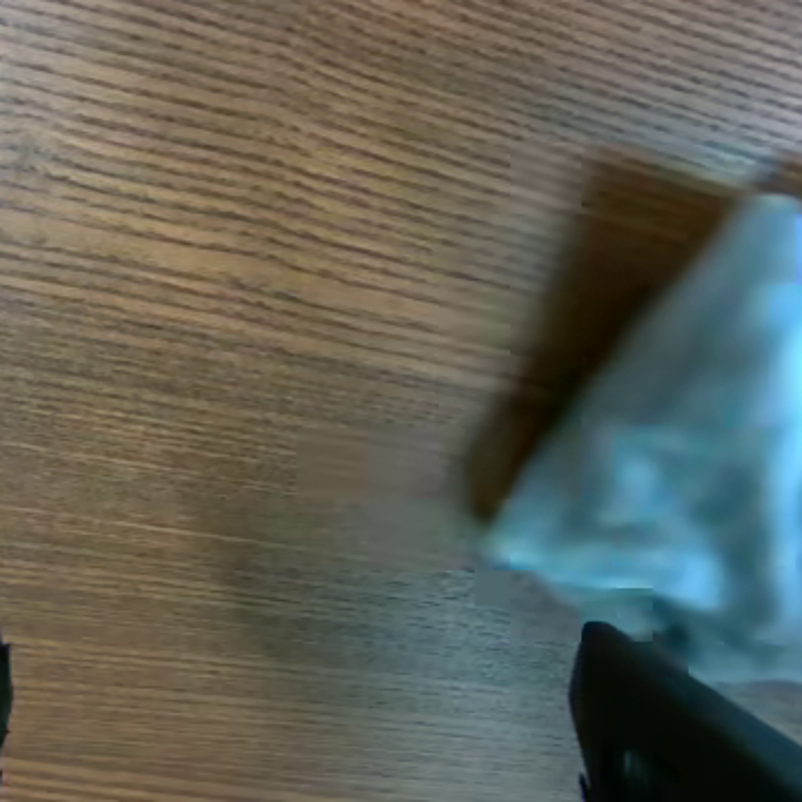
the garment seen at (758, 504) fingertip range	0.110 m
